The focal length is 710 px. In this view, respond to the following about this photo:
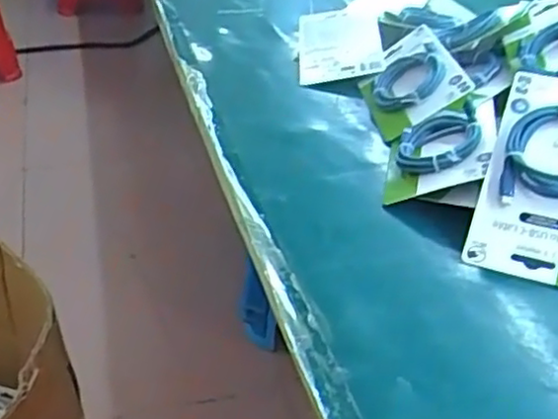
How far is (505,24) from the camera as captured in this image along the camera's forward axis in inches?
30.41

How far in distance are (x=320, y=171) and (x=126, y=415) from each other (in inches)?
34.61

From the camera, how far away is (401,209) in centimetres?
60.5

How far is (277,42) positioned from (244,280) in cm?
63.1

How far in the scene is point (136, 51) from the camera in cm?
249.5

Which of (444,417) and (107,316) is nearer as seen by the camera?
(444,417)

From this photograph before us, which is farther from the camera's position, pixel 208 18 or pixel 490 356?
pixel 208 18

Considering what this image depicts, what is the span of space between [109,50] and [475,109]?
219.0cm

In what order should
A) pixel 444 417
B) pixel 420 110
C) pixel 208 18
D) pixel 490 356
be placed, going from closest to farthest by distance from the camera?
1. pixel 444 417
2. pixel 490 356
3. pixel 420 110
4. pixel 208 18

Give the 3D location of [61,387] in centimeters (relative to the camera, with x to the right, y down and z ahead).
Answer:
(-26.0, 21.4, 83.1)

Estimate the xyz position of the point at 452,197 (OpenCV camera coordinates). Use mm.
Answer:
(144, -10, 595)

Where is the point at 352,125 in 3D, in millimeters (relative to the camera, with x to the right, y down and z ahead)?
(75, -87, 738)

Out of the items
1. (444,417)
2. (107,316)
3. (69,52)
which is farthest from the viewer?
(69,52)

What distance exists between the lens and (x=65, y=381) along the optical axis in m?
0.839

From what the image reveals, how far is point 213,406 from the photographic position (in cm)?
132.5

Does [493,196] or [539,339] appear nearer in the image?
[539,339]

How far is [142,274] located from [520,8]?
1210 mm

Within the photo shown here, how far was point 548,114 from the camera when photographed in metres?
0.583

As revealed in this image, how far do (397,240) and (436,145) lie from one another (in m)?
0.128

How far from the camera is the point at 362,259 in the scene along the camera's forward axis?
0.551 metres

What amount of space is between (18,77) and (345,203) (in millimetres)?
2137

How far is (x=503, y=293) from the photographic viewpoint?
0.525m

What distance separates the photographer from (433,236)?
1.891 ft
